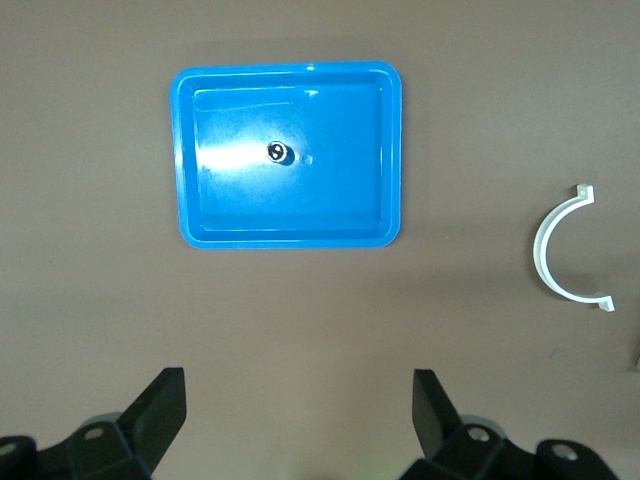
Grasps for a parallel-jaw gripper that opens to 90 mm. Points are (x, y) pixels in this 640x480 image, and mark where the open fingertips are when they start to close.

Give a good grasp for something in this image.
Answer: [[275, 169], [286, 137]]

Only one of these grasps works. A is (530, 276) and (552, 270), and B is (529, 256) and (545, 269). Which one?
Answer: A

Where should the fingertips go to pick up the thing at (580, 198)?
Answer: [[526, 265], [548, 259]]

